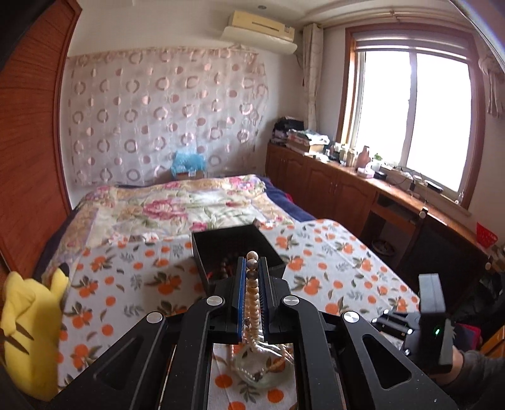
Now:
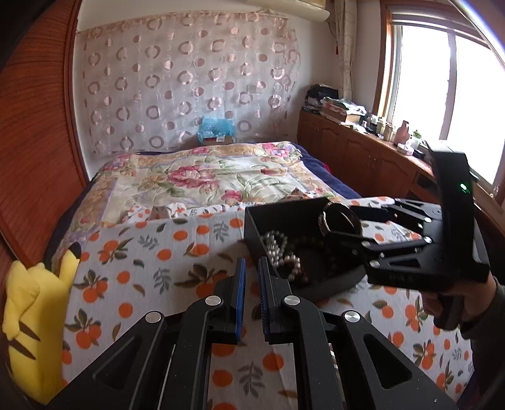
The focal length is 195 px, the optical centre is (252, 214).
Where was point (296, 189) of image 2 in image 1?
[255, 219]
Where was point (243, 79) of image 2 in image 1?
[213, 115]
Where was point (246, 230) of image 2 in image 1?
[193, 249]
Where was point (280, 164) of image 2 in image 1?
[244, 197]
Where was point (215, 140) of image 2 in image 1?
[187, 174]
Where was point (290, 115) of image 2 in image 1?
[258, 148]
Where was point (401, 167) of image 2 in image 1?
[361, 190]
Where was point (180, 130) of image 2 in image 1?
[155, 164]
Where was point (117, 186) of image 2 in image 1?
[98, 216]
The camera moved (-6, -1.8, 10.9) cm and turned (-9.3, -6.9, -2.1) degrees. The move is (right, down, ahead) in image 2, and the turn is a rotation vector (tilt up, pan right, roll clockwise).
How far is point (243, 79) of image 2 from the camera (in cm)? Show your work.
Same point in image 1: (213, 115)
Lens distortion: too large to triangulate
Depth ≈ 160.2 cm
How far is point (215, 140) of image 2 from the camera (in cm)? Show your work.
Same point in image 1: (187, 174)
Lens distortion: too large to triangulate
Depth ≈ 171.9 cm
